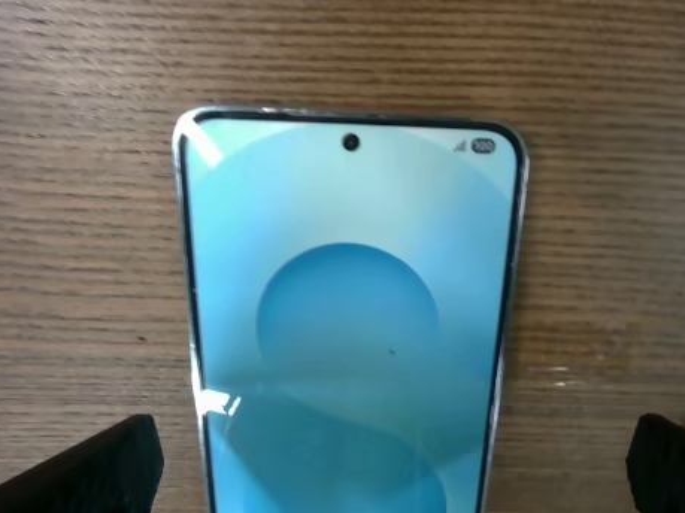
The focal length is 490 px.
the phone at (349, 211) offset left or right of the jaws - 0.9 cm to the left.
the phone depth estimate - 9.9 cm.
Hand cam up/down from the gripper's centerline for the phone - Up.
